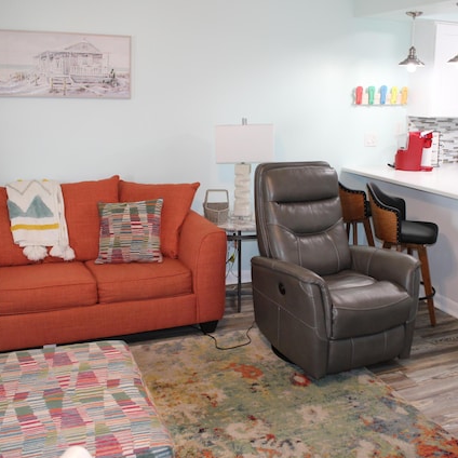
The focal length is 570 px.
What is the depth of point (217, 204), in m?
4.152
